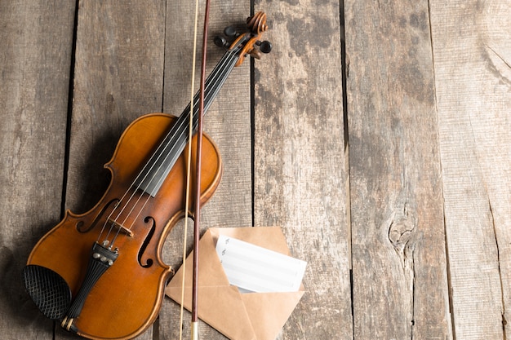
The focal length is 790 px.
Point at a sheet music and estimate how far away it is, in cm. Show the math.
Location: (259, 267)
Endpoints: (216, 253), (300, 281)
Size in the image = √((300 - 216)² + (281 - 253)²) = 89 px
Actual size ≈ 14.5 cm
Distance = focal length · actual size / size in the image = 790 · 14.5 / 89 = 128.7 cm
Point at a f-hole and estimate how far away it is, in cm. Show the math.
Location: (147, 243)
Endpoints: (144, 267), (150, 217)
Size in the image = √((150 - 144)² + (267 - 217)²) = 50 px
Actual size ≈ 7.6 cm
Distance = focal length · actual size / size in the image = 790 · 7.6 / 50 = 120.1 cm
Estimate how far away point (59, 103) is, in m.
1.332
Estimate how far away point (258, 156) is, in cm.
132.8
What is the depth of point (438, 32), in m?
1.375
